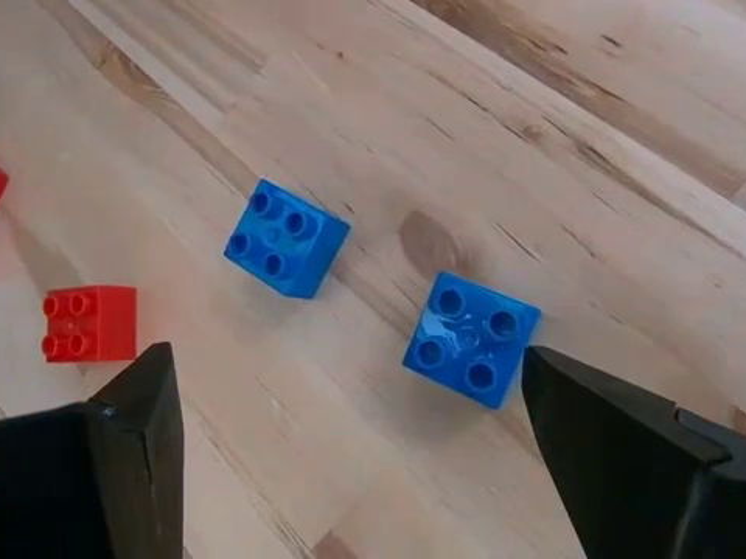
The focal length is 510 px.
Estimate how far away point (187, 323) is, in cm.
21.2
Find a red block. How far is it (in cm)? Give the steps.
Location: (90, 312)
Edges: (89, 286), (89, 361)
Apparent size = 361 − 286 = 75 px
Physical size ≈ 3.1 cm
Depth = focal length × physical size / apparent size = 510 × 3.1 / 75 = 21.1 cm
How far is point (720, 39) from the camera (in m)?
0.148
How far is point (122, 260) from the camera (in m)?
0.229
